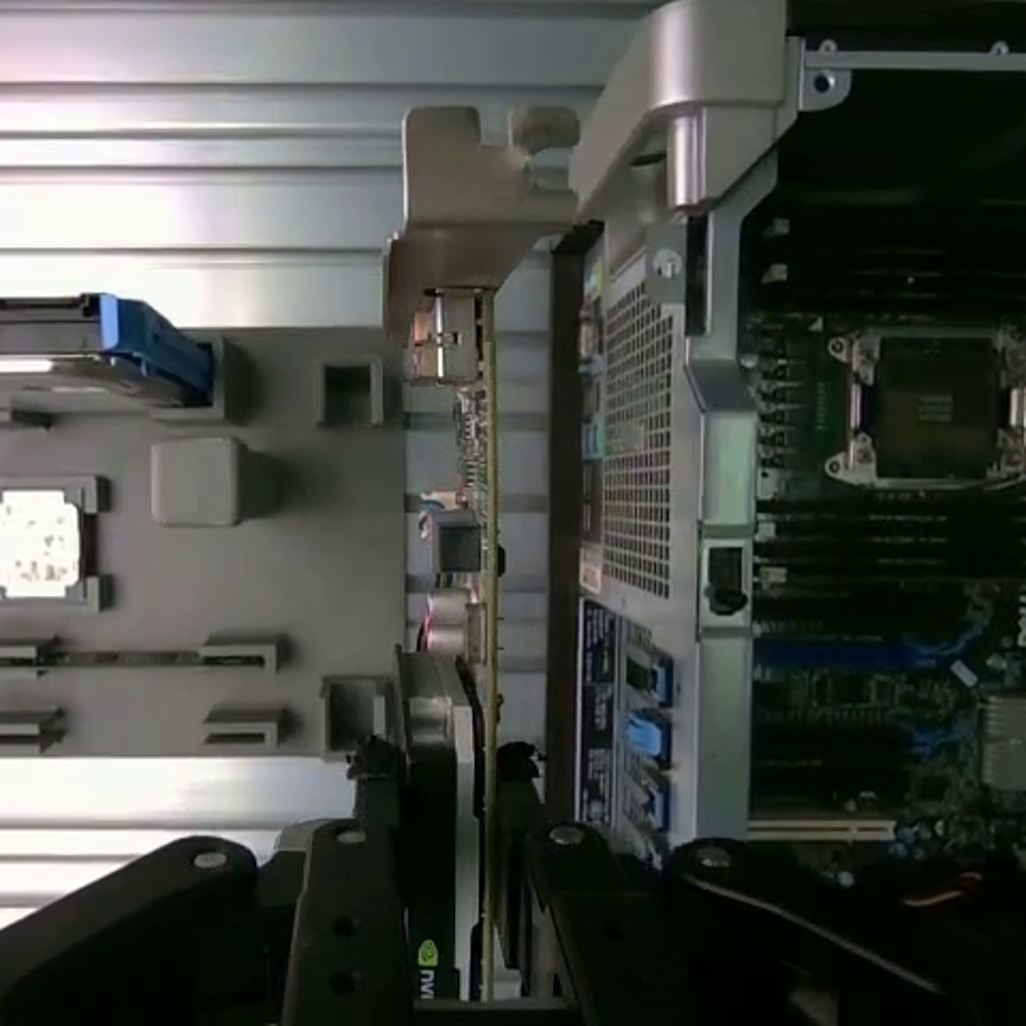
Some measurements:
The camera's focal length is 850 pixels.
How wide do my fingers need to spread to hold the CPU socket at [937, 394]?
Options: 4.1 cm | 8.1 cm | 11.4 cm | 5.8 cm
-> 8.1 cm
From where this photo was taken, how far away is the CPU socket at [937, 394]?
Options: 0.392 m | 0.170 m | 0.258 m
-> 0.392 m
